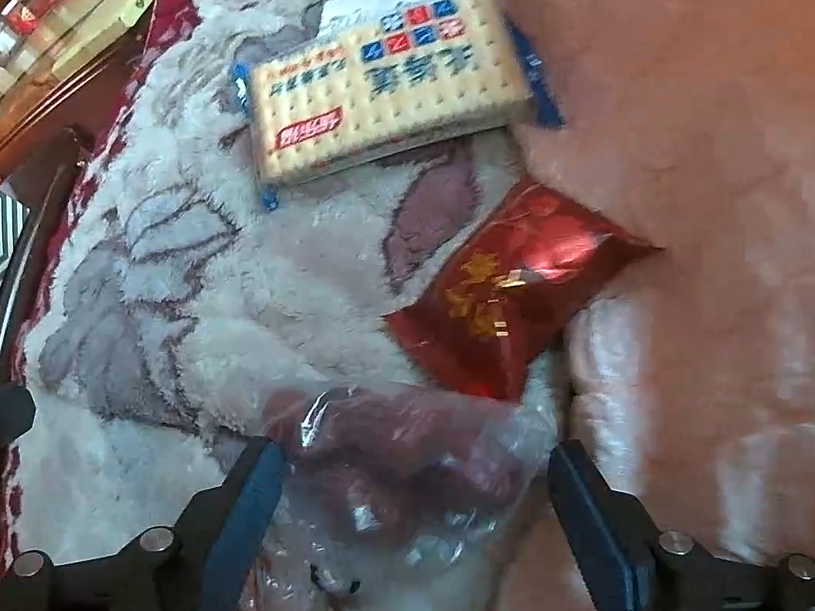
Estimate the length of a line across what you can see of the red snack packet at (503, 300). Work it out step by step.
Real size ≈ 6.5 cm
Opposite edges: (432, 379), (586, 209)
Size in pixels = √((586 - 432)² + (379 - 209)²) = 229 px
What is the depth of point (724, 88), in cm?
9.1
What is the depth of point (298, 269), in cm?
17.0
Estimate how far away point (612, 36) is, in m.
0.118
